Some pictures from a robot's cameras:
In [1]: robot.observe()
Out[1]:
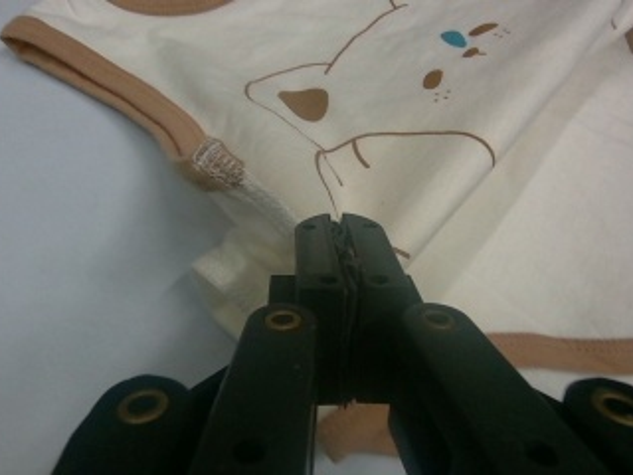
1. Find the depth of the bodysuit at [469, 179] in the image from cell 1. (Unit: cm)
15.6
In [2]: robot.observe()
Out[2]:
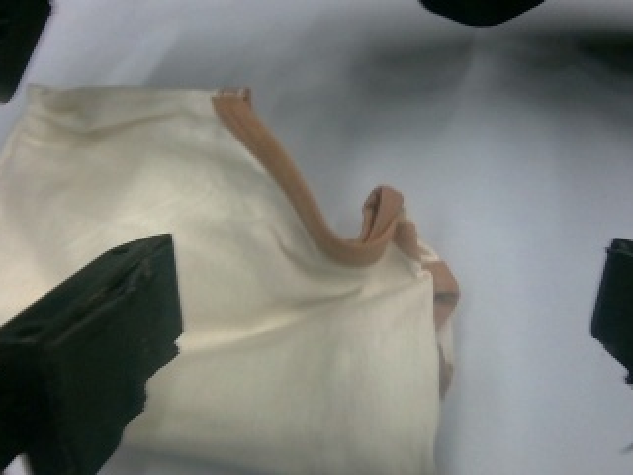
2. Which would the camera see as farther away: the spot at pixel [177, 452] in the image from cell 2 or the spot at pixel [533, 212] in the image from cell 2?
spot at pixel [533, 212] in the image from cell 2
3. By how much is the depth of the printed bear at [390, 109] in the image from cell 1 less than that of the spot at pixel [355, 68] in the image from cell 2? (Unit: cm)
6.7
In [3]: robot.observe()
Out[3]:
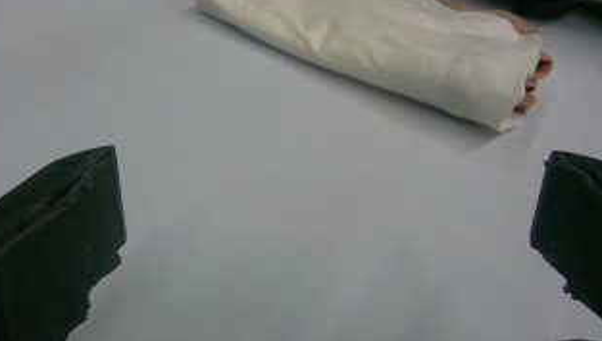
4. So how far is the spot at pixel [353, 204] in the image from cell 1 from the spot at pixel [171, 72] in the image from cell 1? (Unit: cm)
9.9
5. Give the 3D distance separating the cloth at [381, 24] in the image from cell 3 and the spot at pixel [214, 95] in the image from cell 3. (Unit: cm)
11.5
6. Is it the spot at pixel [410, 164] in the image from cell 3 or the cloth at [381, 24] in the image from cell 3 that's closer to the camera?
spot at pixel [410, 164] in the image from cell 3
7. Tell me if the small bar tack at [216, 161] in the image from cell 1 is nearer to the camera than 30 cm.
Yep.
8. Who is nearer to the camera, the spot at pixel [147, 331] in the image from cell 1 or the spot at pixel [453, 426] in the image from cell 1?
spot at pixel [453, 426] in the image from cell 1
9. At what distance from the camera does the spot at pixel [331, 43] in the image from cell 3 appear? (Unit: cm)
25.0
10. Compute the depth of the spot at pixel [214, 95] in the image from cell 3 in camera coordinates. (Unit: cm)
22.6
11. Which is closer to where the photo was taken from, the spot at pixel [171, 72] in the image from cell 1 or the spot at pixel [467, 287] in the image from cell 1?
spot at pixel [467, 287] in the image from cell 1
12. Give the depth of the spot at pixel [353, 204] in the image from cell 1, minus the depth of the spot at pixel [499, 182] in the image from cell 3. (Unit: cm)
-3.5
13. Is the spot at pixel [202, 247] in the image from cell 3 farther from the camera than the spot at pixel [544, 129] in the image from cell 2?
Nope.
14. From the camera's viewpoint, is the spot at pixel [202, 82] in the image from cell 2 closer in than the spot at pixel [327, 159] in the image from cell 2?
Nope.
